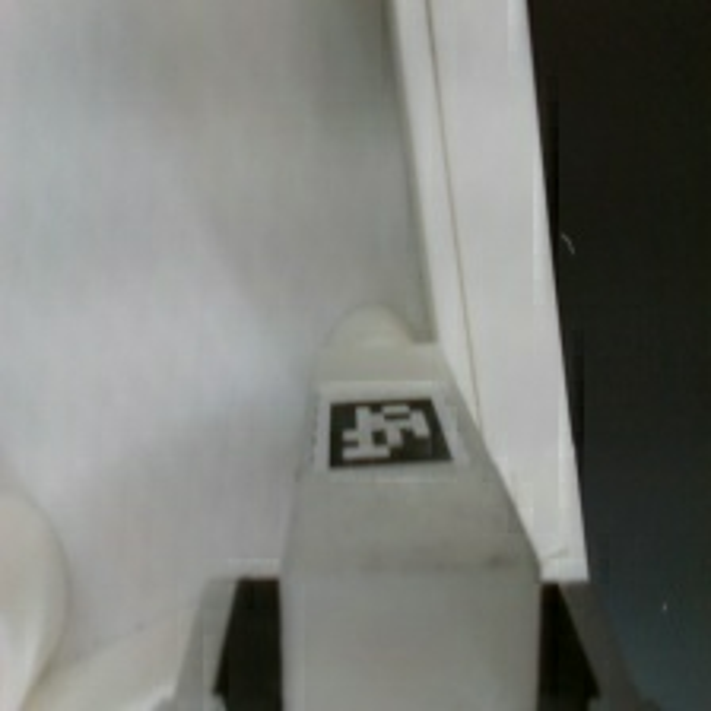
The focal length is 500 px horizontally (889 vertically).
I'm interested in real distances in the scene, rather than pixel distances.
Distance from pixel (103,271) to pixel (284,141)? 5.6 centimeters
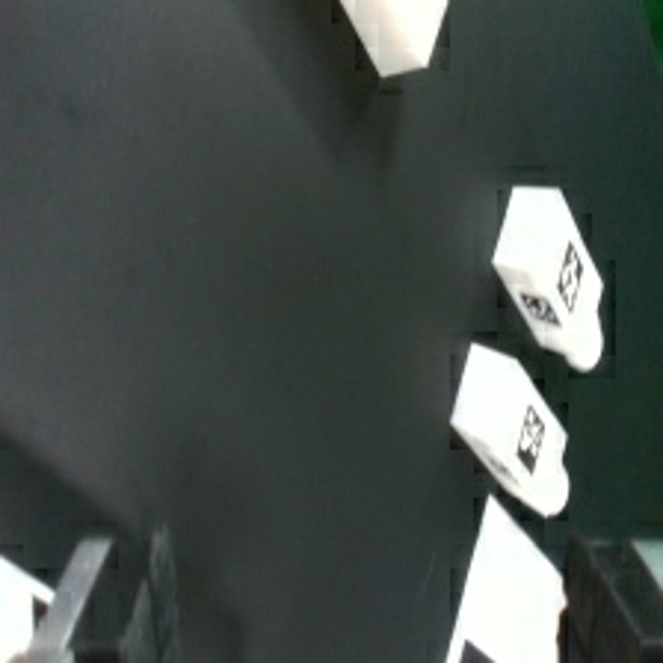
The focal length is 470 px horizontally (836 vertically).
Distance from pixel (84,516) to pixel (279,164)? 10.8 centimeters
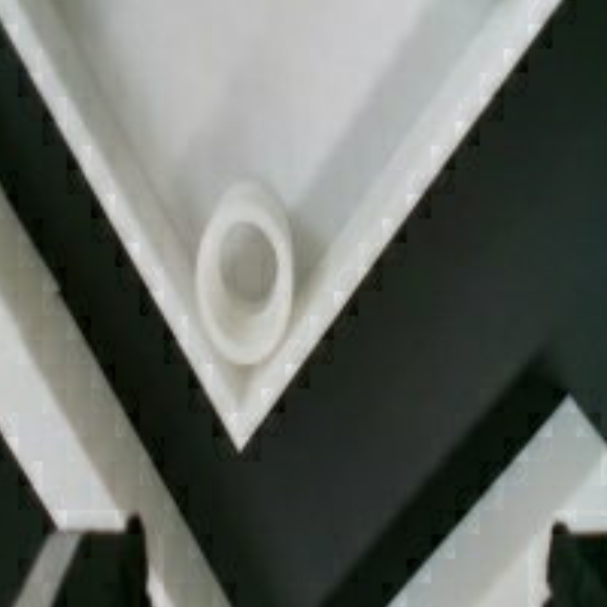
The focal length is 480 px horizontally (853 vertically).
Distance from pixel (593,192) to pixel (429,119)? 7.3 centimeters
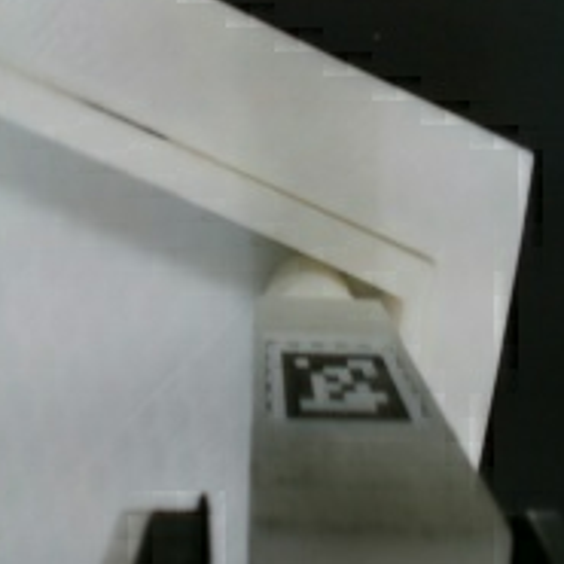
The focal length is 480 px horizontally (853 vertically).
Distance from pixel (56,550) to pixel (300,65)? 11.3 centimeters
